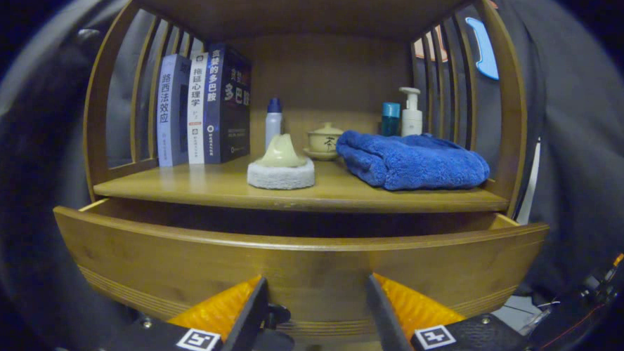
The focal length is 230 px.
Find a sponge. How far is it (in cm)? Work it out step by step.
Pixel: (271, 177)
Edges: (247, 177), (314, 172)
Size in pixels = √((314 - 247)² + (177 - 172)²) = 67 px
Physical size ≈ 6.8 cm
Depth = focal length · physical size / size in pixels = 230 · 6.8 / 67 = 23.3 cm
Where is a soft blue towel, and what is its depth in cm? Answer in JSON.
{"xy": [417, 161], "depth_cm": 21.3}
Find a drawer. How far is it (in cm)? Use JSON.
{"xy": [161, 253], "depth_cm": 12.7}
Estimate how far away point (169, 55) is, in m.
0.275
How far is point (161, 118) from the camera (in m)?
0.312
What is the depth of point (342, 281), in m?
0.134
